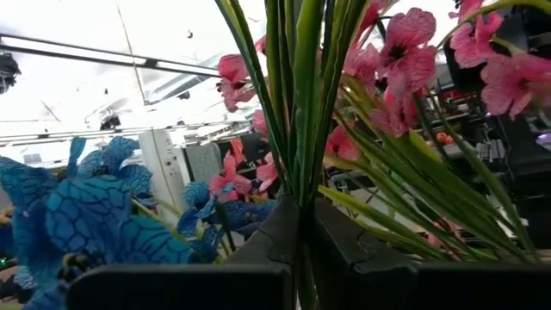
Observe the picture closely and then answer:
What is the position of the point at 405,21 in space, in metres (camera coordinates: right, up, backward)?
(0.057, 0.061, -0.124)

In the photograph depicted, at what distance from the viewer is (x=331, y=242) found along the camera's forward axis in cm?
6.9

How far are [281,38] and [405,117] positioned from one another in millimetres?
72

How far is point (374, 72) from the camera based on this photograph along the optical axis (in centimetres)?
13.9

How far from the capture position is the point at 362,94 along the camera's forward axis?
5.55 inches

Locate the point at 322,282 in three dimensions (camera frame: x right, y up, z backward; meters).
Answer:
(0.013, -0.036, -0.079)

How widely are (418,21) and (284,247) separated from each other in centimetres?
11.7

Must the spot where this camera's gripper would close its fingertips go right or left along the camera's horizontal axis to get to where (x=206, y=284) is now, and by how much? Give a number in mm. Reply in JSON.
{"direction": "left", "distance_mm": 19}

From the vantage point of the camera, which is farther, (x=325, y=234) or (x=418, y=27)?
(x=418, y=27)

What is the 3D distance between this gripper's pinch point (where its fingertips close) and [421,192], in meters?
0.077

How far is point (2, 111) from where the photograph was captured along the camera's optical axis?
3507 mm

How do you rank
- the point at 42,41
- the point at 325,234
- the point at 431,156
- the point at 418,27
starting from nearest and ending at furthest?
the point at 325,234
the point at 418,27
the point at 431,156
the point at 42,41

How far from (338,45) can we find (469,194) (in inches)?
4.34

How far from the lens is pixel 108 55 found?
8.414 ft

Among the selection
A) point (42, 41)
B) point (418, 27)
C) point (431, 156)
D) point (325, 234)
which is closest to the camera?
point (325, 234)

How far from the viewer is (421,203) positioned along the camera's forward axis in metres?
0.154

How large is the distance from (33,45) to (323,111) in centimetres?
290.8

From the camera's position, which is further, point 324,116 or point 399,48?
point 399,48

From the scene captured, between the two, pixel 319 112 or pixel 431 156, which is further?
pixel 431 156

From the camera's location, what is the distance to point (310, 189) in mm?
96

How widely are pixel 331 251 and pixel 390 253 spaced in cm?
1.4

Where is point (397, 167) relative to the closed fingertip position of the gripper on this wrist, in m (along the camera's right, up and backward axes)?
(0.054, 0.014, -0.039)

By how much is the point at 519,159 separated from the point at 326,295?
587 millimetres

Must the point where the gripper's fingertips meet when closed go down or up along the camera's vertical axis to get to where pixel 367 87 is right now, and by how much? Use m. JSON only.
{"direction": "up", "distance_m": 0.054}

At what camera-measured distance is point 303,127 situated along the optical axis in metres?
0.090

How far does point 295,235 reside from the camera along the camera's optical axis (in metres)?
0.071

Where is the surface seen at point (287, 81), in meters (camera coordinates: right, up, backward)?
(0.003, 0.025, -0.092)
